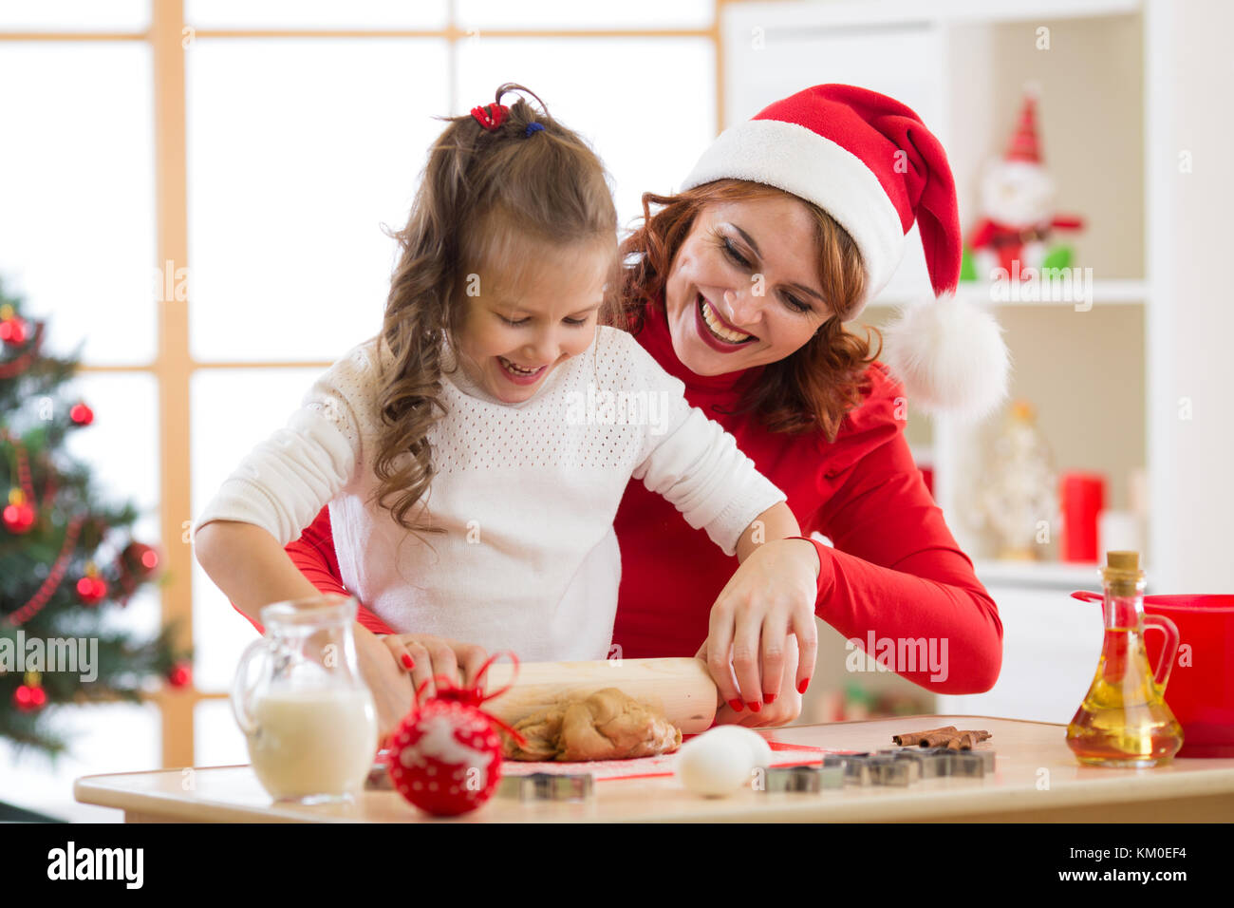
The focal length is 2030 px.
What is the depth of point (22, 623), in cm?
252.5
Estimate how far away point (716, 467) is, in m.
1.78
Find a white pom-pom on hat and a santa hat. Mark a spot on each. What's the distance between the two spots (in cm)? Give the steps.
White pom-pom on hat: at (949, 356), depth ≈ 203.5 cm
Santa hat: at (877, 217), depth ≈ 191.9 cm
Difference across the image ≈ 15.3 cm
Depth difference = 203.5 − 191.9 = 11.6 cm
Total distance = √(difference across the image² + depth difference²) = √(15.3² + 11.6²) = 19.2 cm
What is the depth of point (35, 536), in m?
2.50
